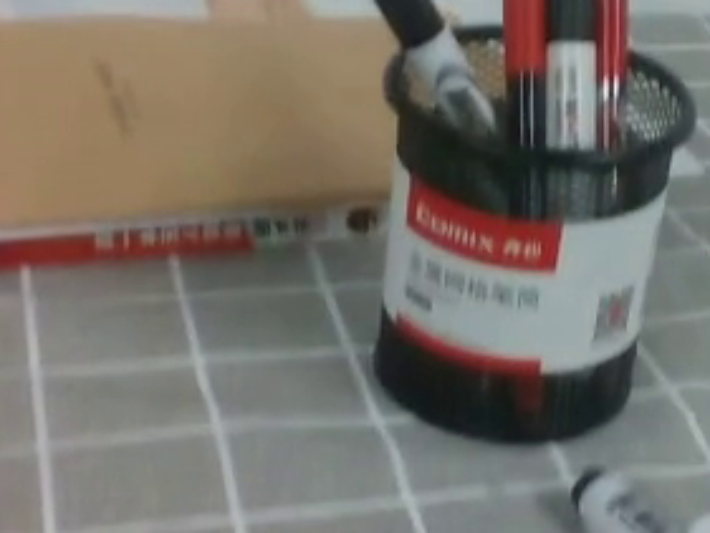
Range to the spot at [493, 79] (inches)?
17.8 inches
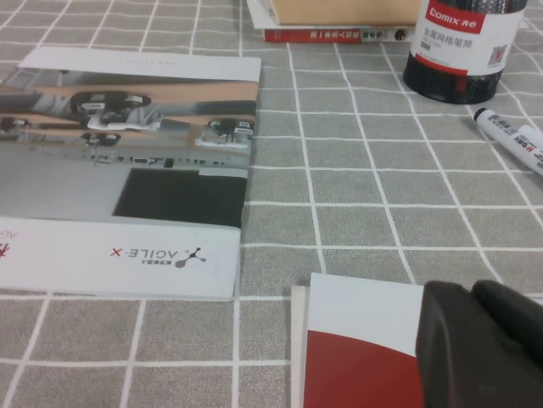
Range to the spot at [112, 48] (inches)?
19.6 inches
